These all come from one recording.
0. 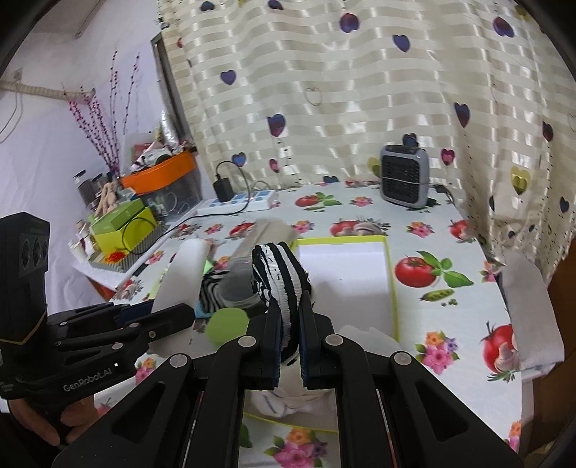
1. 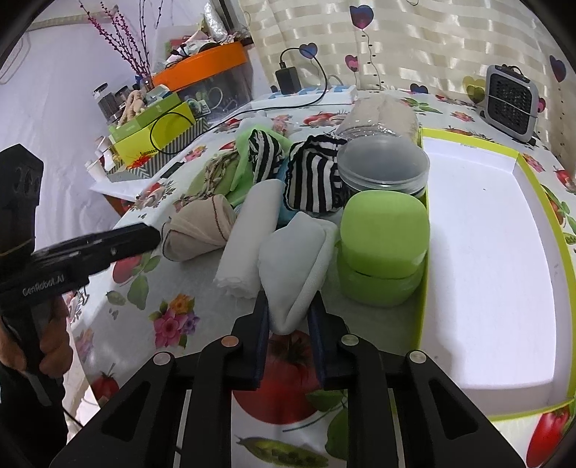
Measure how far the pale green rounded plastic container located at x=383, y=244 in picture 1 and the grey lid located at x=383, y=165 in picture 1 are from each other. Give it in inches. 2.7
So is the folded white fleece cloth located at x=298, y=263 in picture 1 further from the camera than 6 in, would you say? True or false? false
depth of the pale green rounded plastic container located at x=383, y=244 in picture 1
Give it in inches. 3.9
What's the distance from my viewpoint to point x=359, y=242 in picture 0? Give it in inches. 13.7
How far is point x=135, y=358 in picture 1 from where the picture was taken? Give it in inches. 5.8
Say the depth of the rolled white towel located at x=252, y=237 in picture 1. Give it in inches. 6.5
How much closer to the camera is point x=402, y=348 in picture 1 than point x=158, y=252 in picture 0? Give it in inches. 16.9
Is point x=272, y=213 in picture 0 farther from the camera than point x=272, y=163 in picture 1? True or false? true
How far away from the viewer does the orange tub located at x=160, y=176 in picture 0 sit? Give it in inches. 23.9
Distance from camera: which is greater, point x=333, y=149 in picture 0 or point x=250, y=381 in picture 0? point x=333, y=149 in picture 0
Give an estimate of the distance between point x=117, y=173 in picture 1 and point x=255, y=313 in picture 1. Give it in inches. 25.1
